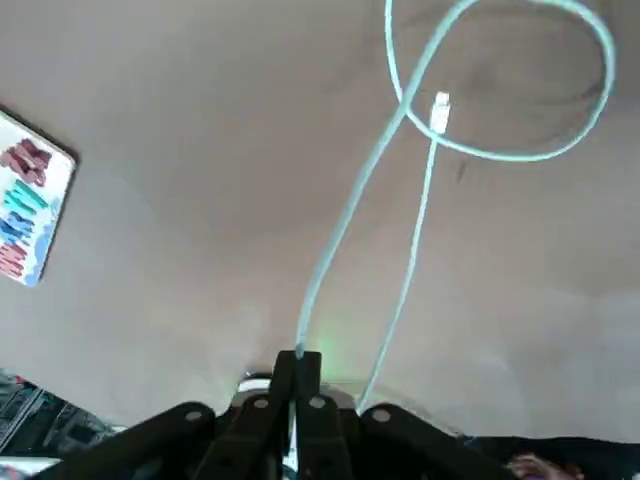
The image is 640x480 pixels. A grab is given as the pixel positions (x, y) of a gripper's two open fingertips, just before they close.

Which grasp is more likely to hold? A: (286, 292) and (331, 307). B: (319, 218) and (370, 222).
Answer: B

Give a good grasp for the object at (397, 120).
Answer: [[337, 194], [368, 205]]

